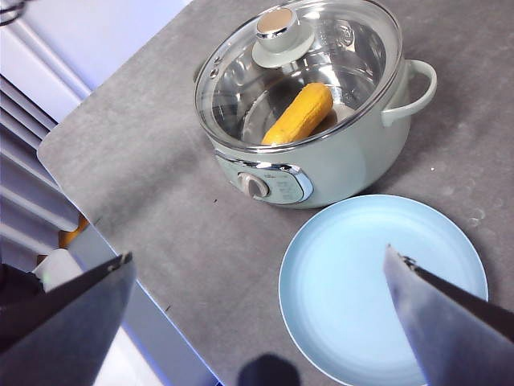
Operator: How far away from the viewer does the corn sit?
A) 249 millimetres
B) 438 millimetres
C) 772 millimetres
D) 1359 millimetres
Robot: B
Operator: up/down in my cam frame to face the lid seen at (341, 44)
A) up
B) down
Robot: A
Operator: For the TCP to reach the plate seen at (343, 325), what translation is needed in the TCP frame?
A) 82 millimetres to the right, then 189 millimetres up, then 181 millimetres forward
B) 82 millimetres to the left, then 189 millimetres down, then 181 millimetres forward
C) 82 millimetres to the right, then 189 millimetres down, then 181 millimetres forward
D) 82 millimetres to the left, then 189 millimetres up, then 181 millimetres forward
Robot: C
Operator: In the end effector frame, what up/down move lines me up with the corn?
Robot: 12 millimetres up
Operator: You're trying to reach the corn. Move left or right?
A) right
B) left
Robot: A
